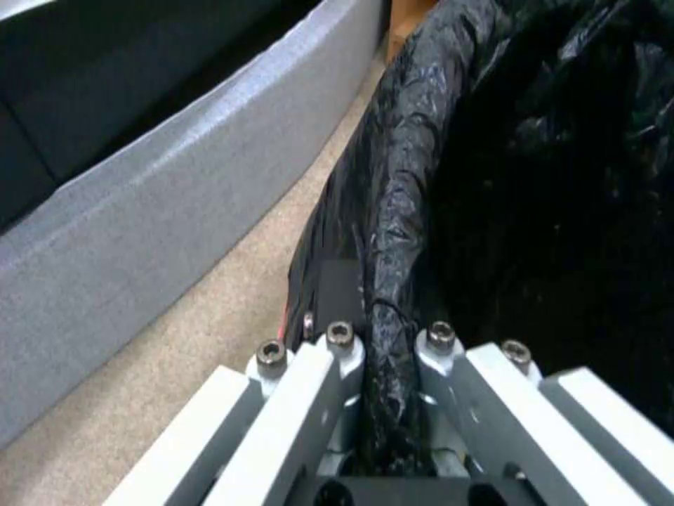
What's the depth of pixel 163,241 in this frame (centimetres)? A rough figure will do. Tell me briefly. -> From the lens, pixel 163,241 is about 45 centimetres away.
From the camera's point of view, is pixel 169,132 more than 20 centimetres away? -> Yep
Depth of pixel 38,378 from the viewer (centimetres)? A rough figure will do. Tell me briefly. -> Pixel 38,378 appears at a camera distance of 40 centimetres.
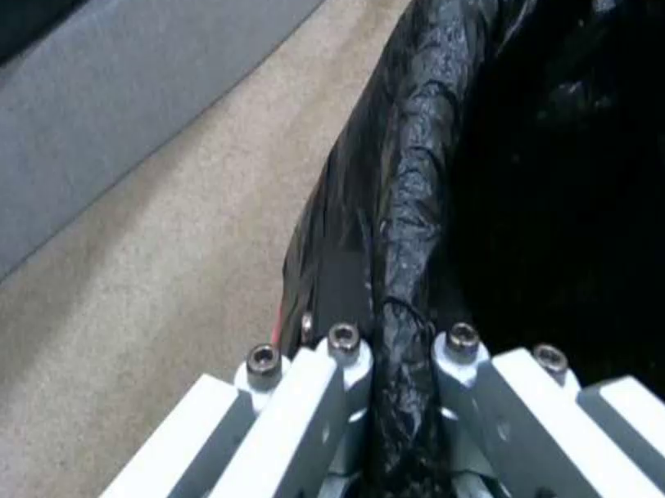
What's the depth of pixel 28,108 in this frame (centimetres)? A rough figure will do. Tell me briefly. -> From the lens, pixel 28,108 is about 42 centimetres away.
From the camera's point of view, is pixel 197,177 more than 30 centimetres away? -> Yep
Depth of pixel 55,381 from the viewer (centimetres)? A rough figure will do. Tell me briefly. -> Pixel 55,381 appears at a camera distance of 44 centimetres.
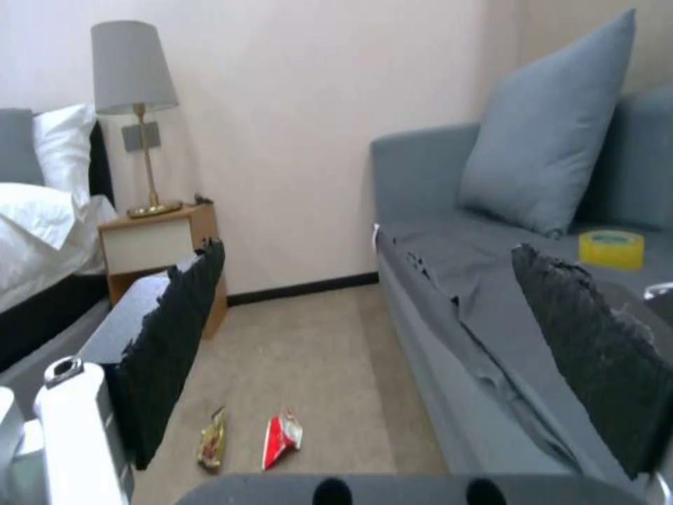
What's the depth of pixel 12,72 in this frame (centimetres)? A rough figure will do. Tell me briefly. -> From the lens, pixel 12,72 is about 165 centimetres away.
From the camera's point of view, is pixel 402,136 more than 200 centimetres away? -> Nope
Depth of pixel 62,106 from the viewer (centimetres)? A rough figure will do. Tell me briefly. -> Pixel 62,106 appears at a camera distance of 168 centimetres.
